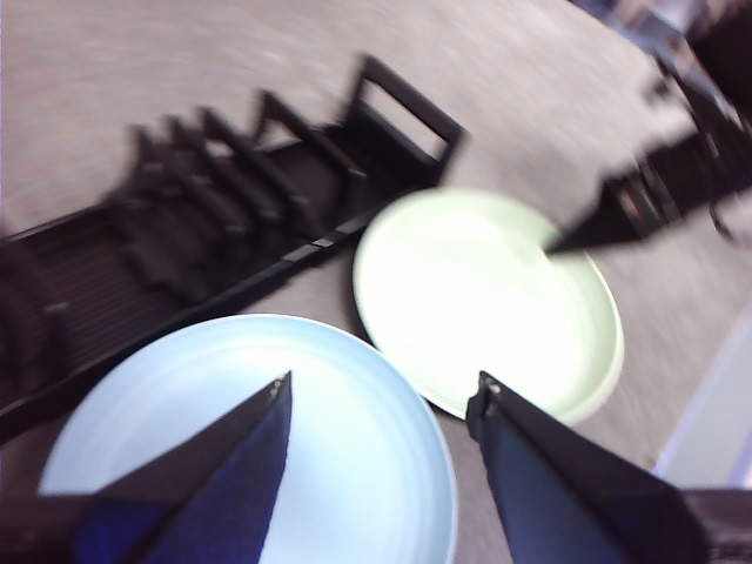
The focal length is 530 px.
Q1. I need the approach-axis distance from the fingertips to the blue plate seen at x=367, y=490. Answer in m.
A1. about 0.130 meters

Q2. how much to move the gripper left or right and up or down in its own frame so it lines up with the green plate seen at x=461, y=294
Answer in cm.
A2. 5.9 centimeters right / 8.3 centimeters down

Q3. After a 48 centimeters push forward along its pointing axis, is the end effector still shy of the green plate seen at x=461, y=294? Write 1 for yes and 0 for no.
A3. 0

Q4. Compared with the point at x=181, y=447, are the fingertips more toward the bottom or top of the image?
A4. top

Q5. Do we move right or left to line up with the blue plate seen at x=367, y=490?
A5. left

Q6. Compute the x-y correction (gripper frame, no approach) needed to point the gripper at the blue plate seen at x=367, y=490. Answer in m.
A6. 0.010 meters left / 0.147 meters down

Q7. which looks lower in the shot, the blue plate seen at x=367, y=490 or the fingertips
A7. the blue plate seen at x=367, y=490

